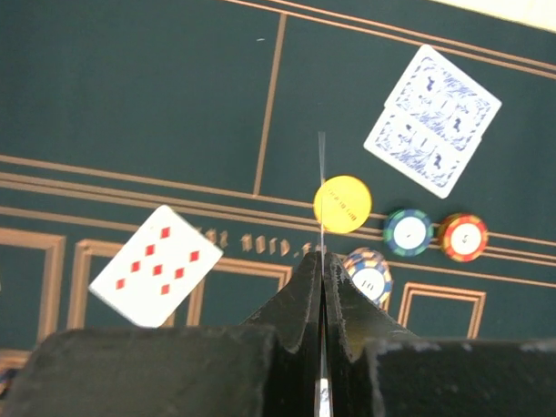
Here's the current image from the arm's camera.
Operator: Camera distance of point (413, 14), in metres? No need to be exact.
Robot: Approximately 0.32 m.
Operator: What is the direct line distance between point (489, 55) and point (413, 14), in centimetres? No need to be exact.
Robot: approx 8 cm
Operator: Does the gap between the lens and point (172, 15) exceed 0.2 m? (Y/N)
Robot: Y.
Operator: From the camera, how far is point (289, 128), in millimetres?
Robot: The depth is 331 mm.
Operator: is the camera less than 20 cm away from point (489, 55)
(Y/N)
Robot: N.
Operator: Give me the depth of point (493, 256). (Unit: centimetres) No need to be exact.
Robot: Looks like 34 cm.
